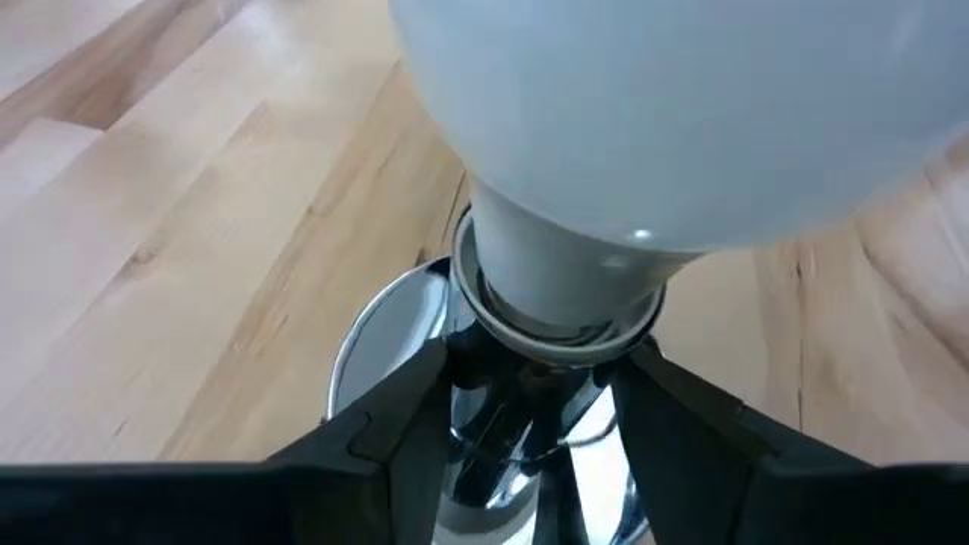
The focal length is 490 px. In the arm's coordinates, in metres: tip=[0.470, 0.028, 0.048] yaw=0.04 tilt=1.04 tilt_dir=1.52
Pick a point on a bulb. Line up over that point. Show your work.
Bulb: pixel (671, 129)
Where the gripper would land: (501, 438)
Gap right in the picture ≈ -0.003 m
Gap up in the picture ≈ -0.015 m, after correcting for the viewing angle (in raw pixels, the point is above the landing spot)
Picture right, in the arm's axes = (cos(yaw), sin(yaw)) = (cos(0.04), sin(0.04)) = (0.999, 0.040)
Picture up, in the arm's axes = (-sin(yaw), cos(yaw)) = (-0.040, 0.999)
Move = gap right × picture right + gap up × picture up = -0.003 × (0.999, 0.040) + (-0.015) × (-0.040, 0.999) = (-0.002, -0.015) m
New position = tip + move = (0.470, 0.028) + (-0.002, -0.015) = (0.468, 0.013) m
Length of the move = √((-0.002)² + (-0.015)²) = 0.015 m
Lined up before moving (within 0.02 m)? 0.015 < 0.02, so yes
